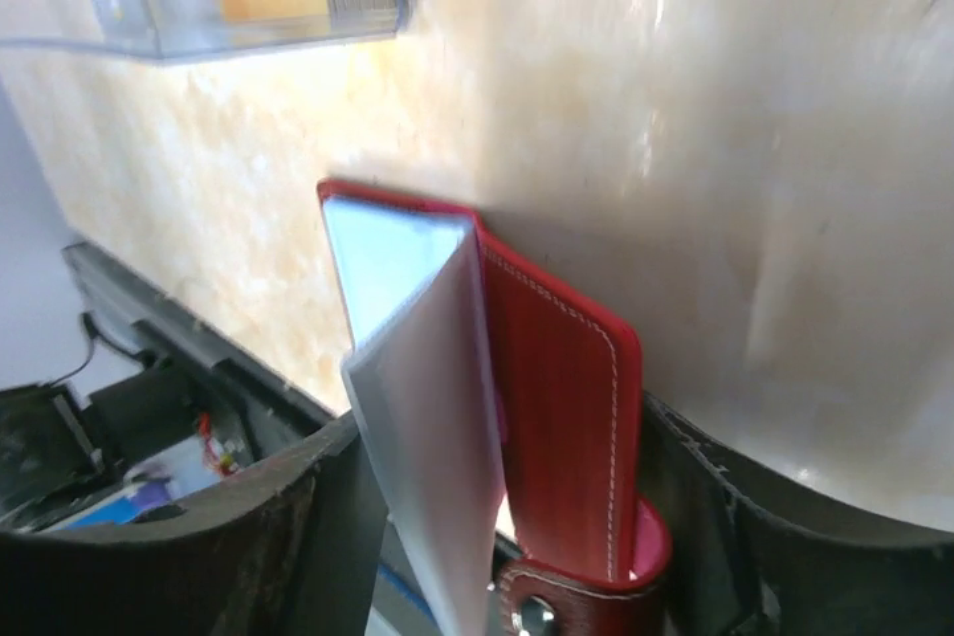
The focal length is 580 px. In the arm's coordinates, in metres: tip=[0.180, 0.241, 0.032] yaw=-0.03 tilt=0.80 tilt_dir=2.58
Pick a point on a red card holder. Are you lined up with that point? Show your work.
Red card holder: pixel (591, 533)
Going straight down, the gripper lands at: (512, 400)
Error right in the image ≈ 0.030 m
Error up in the image ≈ -0.024 m
Image right, in the arm's axes = (cos(yaw), sin(yaw)) = (cos(-0.03), sin(-0.03)) = (1.000, -0.030)
Image up, in the arm's axes = (-sin(yaw), cos(yaw)) = (0.030, 1.000)
Move = error right × image right + error up × image up = 0.030 × (1.000, -0.030) + (-0.024) × (0.030, 1.000) = (0.029, -0.025) m
New position = tip + move = (0.180, 0.241) + (0.029, -0.025) = (0.209, 0.216) m
Distance to move = √(0.029² + (-0.025)²) = 0.038 m
Lined up (within 0.02 m)? 0.038 ≥ 0.02, so no
